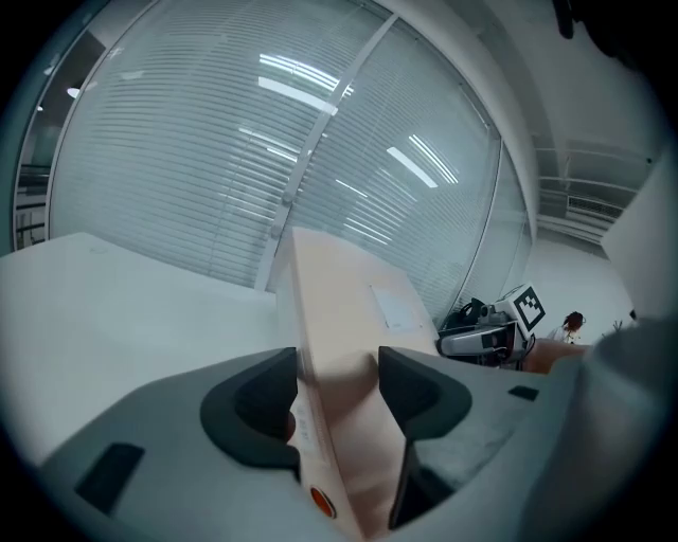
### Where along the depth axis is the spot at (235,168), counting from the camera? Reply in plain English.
It's roughly 34.7 cm from the lens.

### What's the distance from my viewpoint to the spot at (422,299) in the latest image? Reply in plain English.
Maybe 78.9 cm.

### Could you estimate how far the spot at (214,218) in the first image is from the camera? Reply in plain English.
Roughly 36.8 cm.

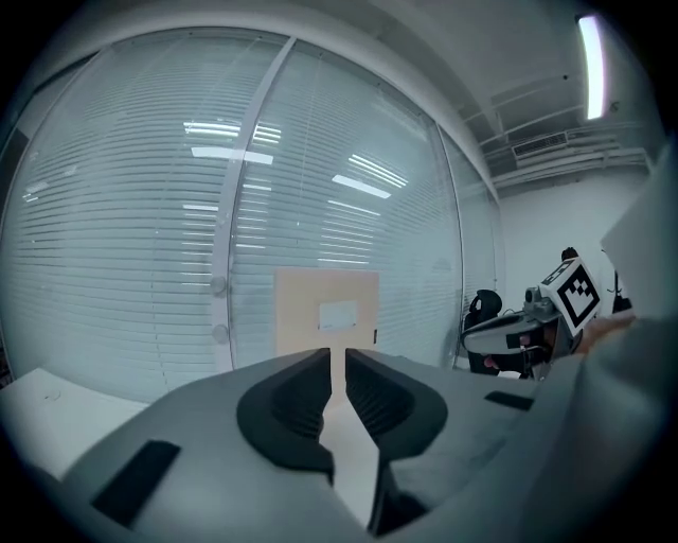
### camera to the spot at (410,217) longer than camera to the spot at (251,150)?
yes

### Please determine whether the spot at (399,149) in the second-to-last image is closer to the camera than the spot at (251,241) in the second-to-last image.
no

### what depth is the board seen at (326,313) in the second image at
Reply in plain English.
Estimated at 31.1 cm.

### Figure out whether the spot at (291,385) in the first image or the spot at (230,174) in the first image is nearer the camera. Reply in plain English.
Going with the spot at (291,385) in the first image.

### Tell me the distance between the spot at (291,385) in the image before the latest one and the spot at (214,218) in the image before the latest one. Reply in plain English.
Looks like 47.9 cm.

